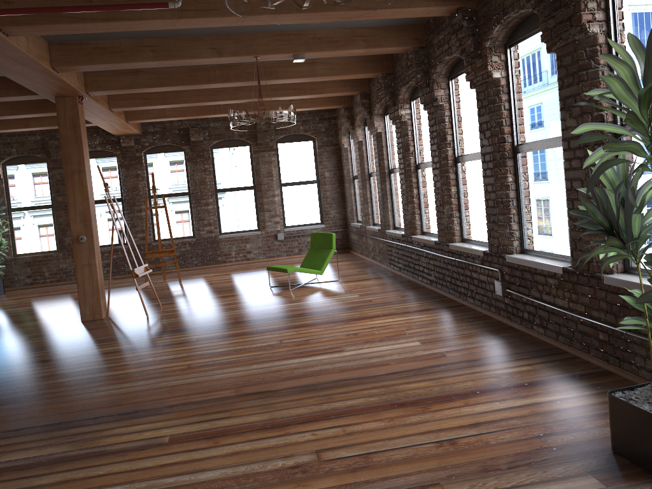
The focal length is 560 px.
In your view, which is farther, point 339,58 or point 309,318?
point 339,58

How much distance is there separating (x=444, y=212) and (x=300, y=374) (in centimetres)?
323

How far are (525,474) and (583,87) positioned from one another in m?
2.70

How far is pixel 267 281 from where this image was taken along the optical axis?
32.1 feet

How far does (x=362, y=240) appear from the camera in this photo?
1178cm

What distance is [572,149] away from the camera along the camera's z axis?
427 cm

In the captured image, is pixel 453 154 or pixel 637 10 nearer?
pixel 637 10

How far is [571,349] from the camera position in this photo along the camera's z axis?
452cm

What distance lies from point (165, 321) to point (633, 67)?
20.5 feet

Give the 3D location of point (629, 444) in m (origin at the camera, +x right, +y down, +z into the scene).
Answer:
(1.50, 1.12, 2.78)

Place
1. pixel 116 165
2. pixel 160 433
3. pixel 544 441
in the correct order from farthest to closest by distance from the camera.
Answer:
pixel 116 165, pixel 160 433, pixel 544 441

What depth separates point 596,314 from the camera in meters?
4.17

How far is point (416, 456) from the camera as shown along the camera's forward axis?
3.06 m

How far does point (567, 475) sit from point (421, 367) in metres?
1.85

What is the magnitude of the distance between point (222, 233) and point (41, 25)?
835 centimetres

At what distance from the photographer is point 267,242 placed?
1298 cm

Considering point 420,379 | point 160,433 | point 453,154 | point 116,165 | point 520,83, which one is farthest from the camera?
point 116,165

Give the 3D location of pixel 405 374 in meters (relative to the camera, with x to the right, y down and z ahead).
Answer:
(0.62, 1.21, 4.38)

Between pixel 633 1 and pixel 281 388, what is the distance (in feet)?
12.1

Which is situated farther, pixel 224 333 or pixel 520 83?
pixel 224 333

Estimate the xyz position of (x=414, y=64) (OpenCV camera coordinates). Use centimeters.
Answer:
(108, -188, 691)

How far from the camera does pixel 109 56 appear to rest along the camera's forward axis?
633 cm

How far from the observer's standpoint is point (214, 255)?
1279 centimetres
